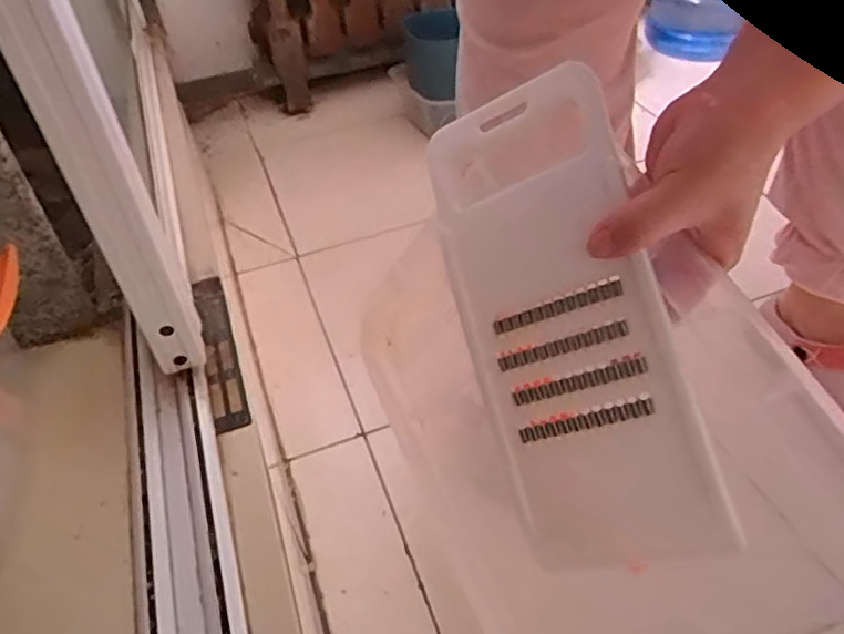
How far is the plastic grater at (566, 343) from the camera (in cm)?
35.1
